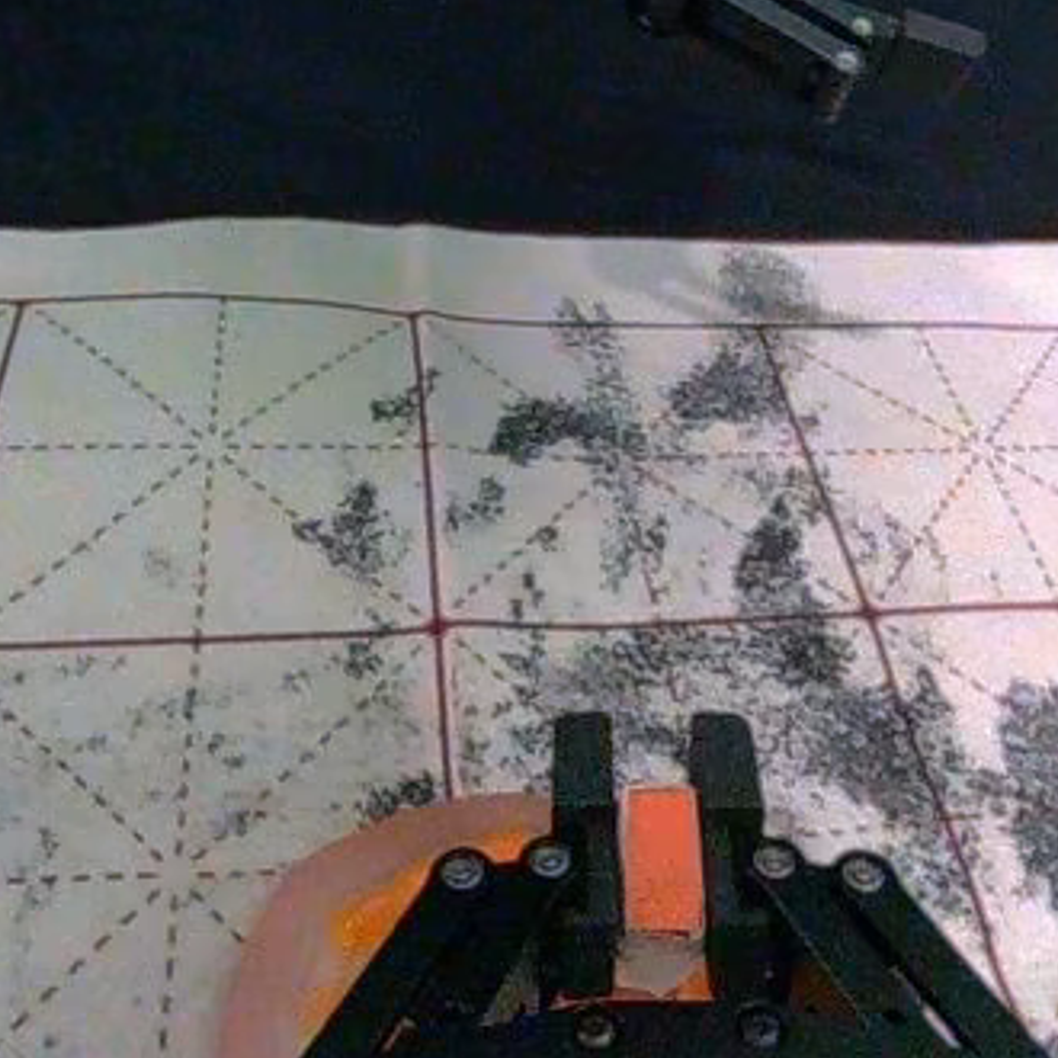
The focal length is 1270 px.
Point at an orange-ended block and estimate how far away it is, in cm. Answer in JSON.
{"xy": [658, 828], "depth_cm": 15.1}
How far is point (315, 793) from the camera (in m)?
0.238
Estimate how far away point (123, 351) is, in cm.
31.4
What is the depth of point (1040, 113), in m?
0.483
